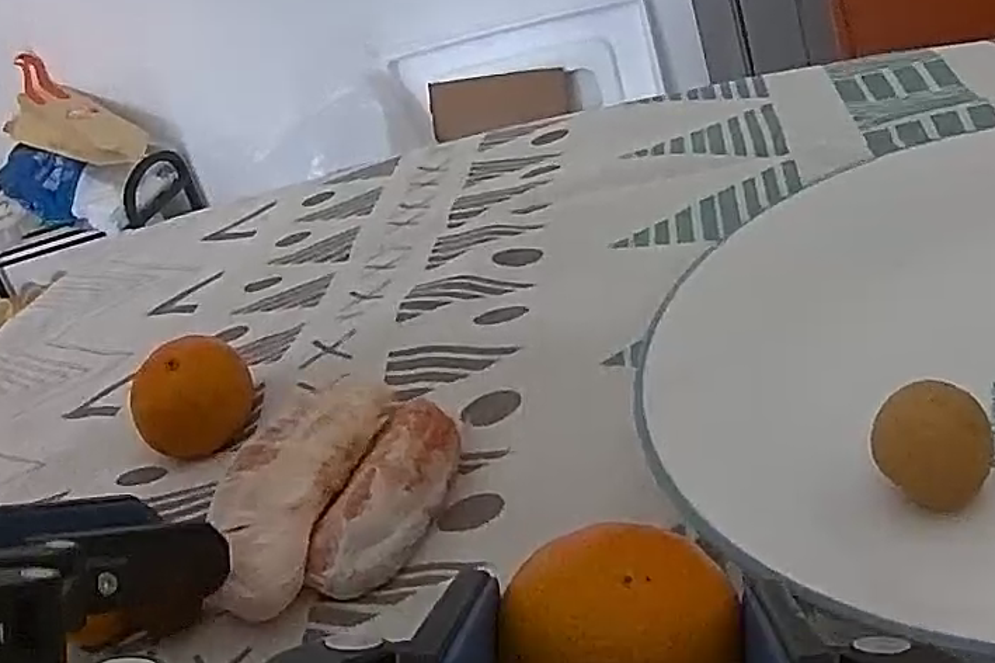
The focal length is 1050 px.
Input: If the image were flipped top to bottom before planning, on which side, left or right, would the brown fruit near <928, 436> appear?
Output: right
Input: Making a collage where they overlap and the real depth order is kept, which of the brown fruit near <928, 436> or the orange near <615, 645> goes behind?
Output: the brown fruit
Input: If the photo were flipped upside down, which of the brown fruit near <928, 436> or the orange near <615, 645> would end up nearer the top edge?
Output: the orange
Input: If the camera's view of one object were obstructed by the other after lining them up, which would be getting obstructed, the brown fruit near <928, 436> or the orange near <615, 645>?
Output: the brown fruit
